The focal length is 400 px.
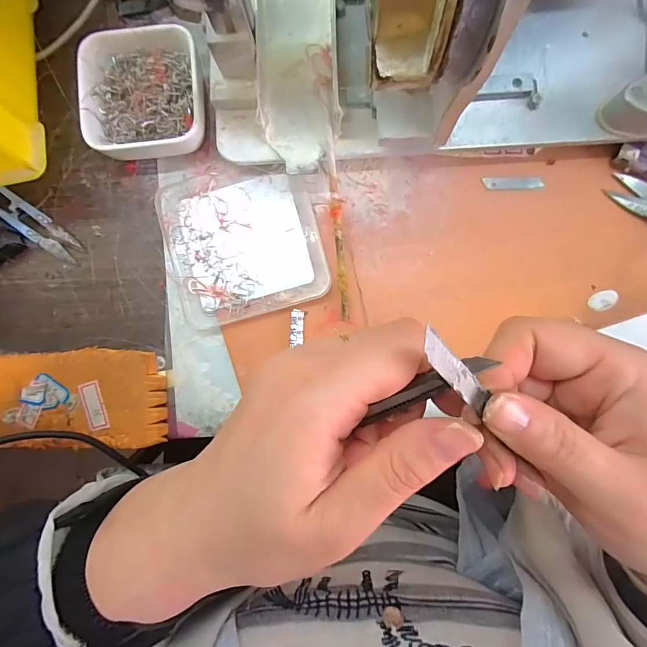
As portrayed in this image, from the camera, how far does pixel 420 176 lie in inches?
11.29

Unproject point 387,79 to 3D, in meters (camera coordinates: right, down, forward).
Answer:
(0.025, -0.097, 0.161)

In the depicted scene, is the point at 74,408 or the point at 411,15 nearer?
the point at 411,15

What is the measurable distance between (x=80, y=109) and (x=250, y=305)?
0.575 feet

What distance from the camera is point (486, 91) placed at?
262 mm

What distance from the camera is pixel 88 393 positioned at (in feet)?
0.94

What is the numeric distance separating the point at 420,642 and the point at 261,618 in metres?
0.08

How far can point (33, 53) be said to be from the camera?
0.29m

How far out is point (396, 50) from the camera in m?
0.16

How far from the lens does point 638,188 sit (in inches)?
10.84

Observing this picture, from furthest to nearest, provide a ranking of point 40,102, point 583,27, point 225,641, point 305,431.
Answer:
point 40,102, point 583,27, point 225,641, point 305,431

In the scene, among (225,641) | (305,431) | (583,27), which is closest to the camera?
(305,431)

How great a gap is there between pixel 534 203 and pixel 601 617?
0.780ft

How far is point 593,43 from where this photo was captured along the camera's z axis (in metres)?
0.27

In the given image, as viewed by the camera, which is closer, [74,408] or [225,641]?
[225,641]

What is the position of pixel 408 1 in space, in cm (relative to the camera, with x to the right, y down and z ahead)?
(2.9, -10.9, 13.7)

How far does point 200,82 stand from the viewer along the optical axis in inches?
10.82

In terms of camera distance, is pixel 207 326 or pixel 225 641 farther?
pixel 207 326

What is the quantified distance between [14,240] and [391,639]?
35.0cm

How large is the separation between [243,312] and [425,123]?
0.17 metres

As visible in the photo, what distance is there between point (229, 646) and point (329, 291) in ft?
0.67

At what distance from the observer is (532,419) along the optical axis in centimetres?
13.7

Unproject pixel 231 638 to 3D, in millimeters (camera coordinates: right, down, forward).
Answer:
(-43, 148, 190)
